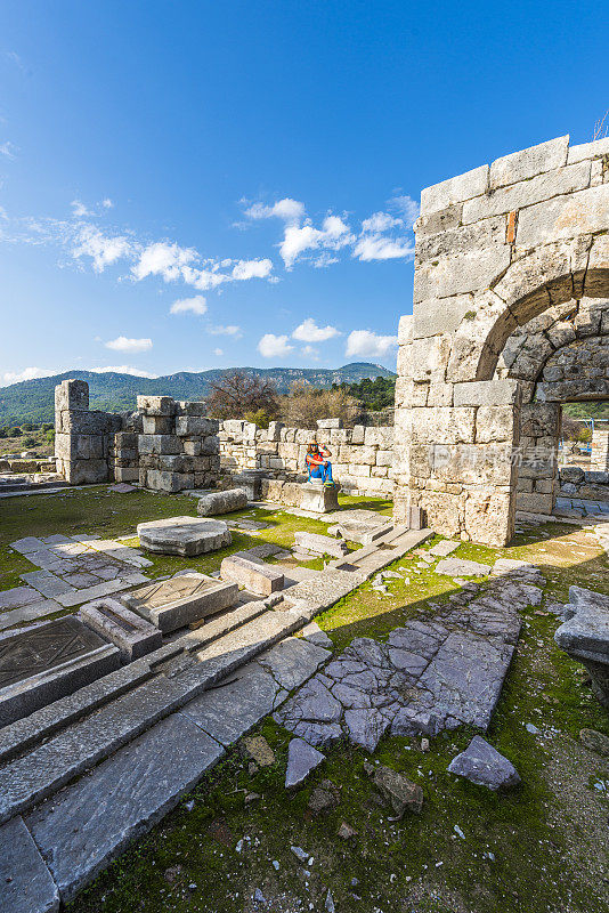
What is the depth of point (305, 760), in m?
1.882
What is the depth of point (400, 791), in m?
1.701
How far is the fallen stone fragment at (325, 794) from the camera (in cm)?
171.0
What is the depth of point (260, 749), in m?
1.939
